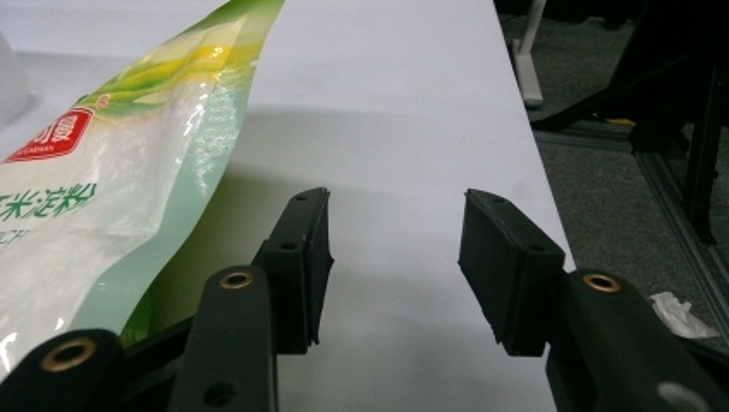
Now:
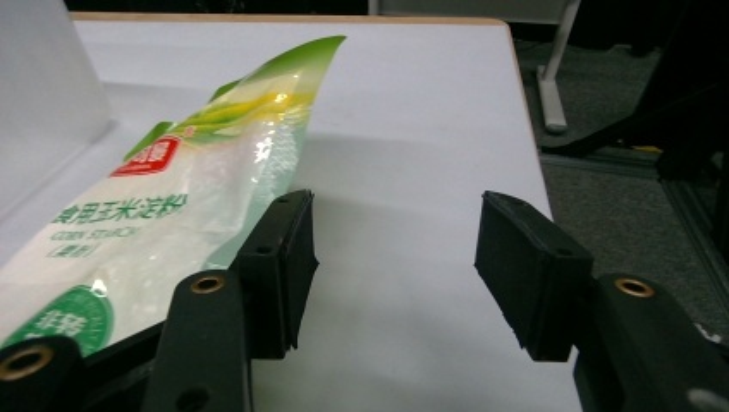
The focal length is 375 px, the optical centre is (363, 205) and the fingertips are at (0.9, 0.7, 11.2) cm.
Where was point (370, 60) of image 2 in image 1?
[338, 23]
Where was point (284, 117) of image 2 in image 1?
[220, 77]
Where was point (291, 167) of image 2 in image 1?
[229, 142]
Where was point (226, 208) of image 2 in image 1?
[142, 201]
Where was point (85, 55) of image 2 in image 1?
out of view
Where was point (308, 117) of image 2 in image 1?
[251, 76]
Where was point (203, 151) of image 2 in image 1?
[120, 126]
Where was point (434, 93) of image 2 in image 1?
[411, 59]
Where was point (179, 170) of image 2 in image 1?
[90, 152]
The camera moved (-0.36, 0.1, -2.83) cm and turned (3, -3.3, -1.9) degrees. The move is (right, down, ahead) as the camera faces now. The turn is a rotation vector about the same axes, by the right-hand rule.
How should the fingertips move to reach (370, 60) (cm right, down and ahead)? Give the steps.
Match in image 1: (338, 23)
Lens distortion: small
Without the rotation = (338, 23) rotated by (-3, 3.3, 1.9) degrees = (366, 47)
Disparity in y = 47 - 60 = -13 px
Pixels from centre = 47 - 205 = -158 px
Depth = (focal length * move down - pixels from centre * move ahead) / disparity = (375 * 0.1 - (-158) * (-2.83)) / (-13) = (37.5 - 447.14) / (-13) = -409.64 / (-13) = 31.5 cm
Right of the camera = (x - centre x) * depth / focal length = (370 - 363) * 31.5 / 375 = 0.6 cm
Down from the camera = (y - centre y) * depth / focal length = (60 - 205) * 31.5 / 375 = -12.2 cm
Offset = (right, down, depth) - fingertips = (0.6, -12.2, 31.5) - (0.9, 0.7, 11.2) = (-0.3, -12.9, 20.3) cm
Between the fingers? no
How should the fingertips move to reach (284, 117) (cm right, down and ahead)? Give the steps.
Match in image 1: (220, 77)
Lens distortion: small
Without the rotation = (220, 77) rotated by (-3, 3.3, 1.9) degrees = (250, 97)
Disparity in x = 250 - 284 = -34 px
Pixels from centre = 250 - 363 = -113 px
Depth = (focal length * move right - pixels from centre * move ahead) / disparity = (375 * (-0.36) - (-113) * (-2.83)) / (-34) = (-135 - 319.79) / (-34) = -454.79 / (-34) = 13.4 cm
Right of the camera = (x - centre x) * depth / focal length = (284 - 363) * 13.4 / 375 = -2.8 cm
Down from the camera = (y - centre y) * depth / focal length = (117 - 205) * 13.4 / 375 = -3.1 cm
Offset = (right, down, depth) - fingertips = (-2.8, -3.1, 13.4) - (0.9, 0.7, 11.2) = (-3.7, -3.8, 2.2) cm
Between the fingers? no
